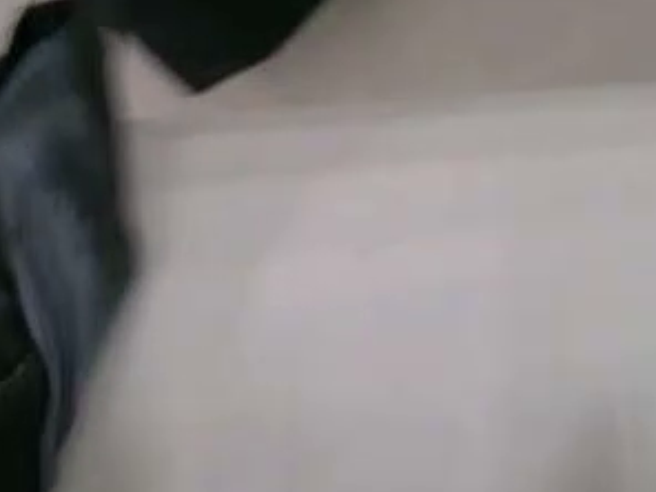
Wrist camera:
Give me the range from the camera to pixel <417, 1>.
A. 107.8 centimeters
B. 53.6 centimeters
B
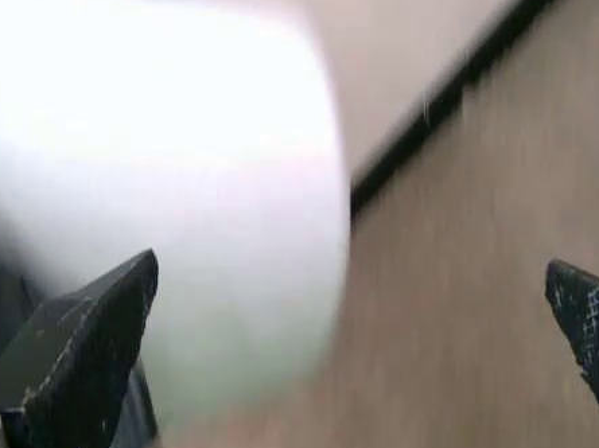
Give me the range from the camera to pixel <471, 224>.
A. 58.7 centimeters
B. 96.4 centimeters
A
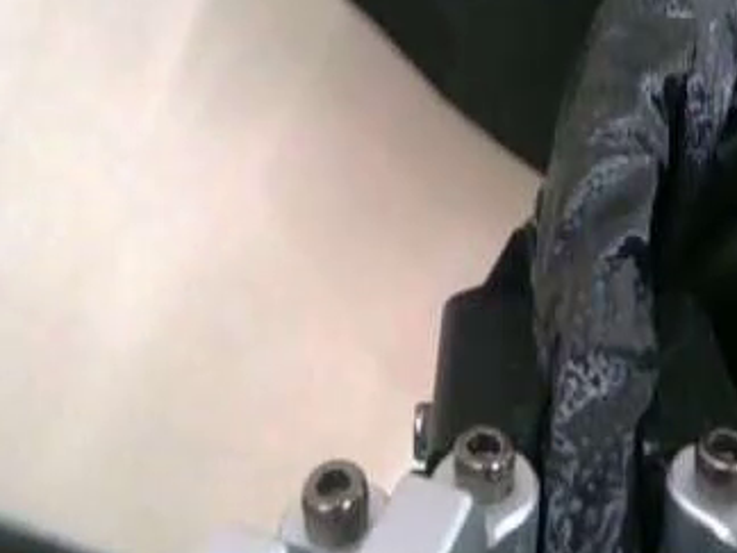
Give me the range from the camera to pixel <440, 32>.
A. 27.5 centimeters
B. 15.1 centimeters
A
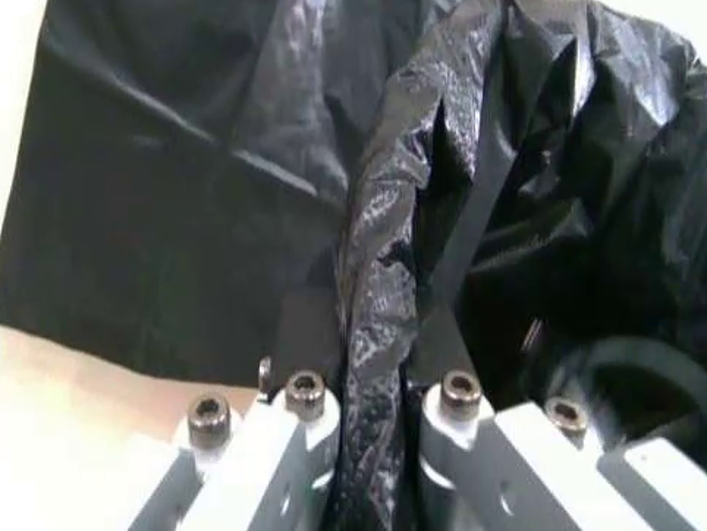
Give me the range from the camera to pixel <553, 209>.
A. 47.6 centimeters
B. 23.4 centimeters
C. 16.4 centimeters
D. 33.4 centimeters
C
